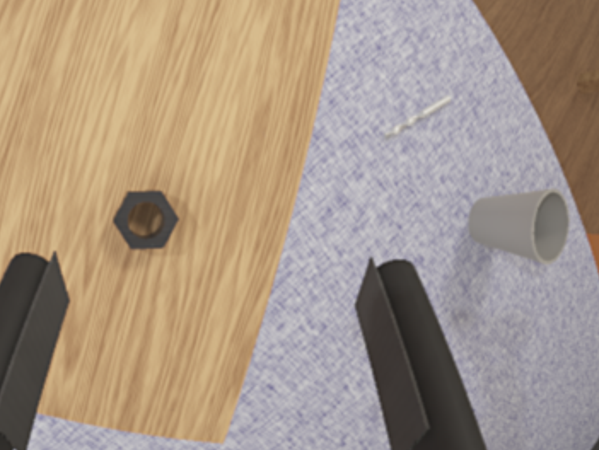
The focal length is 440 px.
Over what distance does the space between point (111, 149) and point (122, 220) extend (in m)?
0.053

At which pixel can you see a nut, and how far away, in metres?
(164, 229), 0.284 metres

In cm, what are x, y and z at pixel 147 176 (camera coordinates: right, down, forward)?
(-10.5, -3.3, 29.4)

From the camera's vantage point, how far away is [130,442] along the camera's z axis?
0.310 metres

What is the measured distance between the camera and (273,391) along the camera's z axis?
1.170ft

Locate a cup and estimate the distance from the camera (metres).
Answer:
(516,224), 0.364 metres

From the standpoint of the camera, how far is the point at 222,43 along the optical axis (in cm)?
30.7

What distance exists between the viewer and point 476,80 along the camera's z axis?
0.422 m

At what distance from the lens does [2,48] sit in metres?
0.239

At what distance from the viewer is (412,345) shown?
3.17 inches

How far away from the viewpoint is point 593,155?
1.949 metres

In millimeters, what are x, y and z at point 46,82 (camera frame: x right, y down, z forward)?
(-171, -95, 257)

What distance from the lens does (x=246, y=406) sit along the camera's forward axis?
1.141ft
